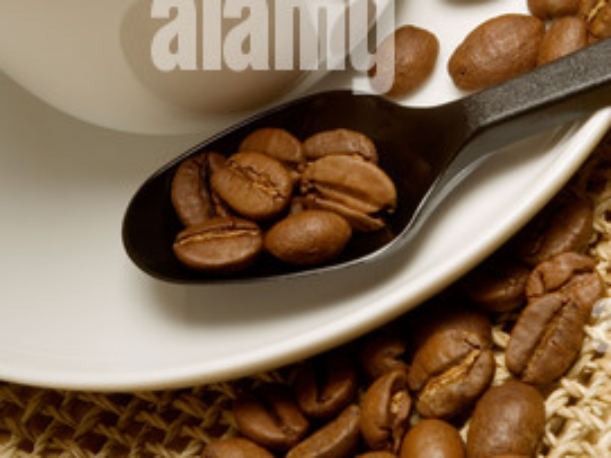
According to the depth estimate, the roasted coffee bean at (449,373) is 0.284 meters from the camera.
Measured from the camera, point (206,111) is 0.301 meters away.
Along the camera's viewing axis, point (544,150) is 0.283 meters out.
